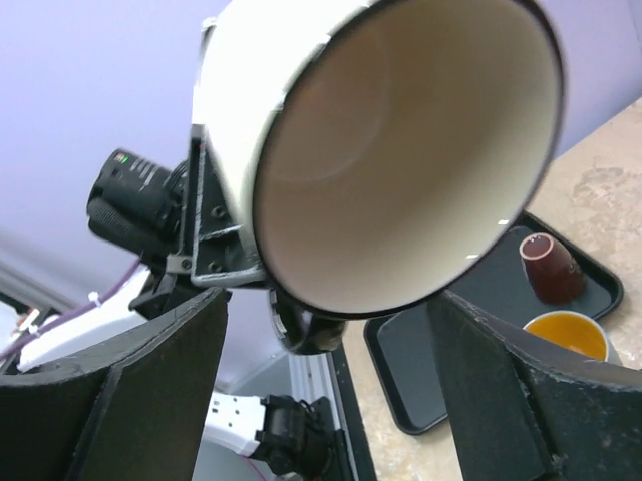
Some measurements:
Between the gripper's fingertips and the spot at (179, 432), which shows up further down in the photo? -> the spot at (179, 432)
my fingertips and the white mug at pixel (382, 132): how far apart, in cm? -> approx 6.3 centimeters
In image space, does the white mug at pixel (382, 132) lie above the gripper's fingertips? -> yes
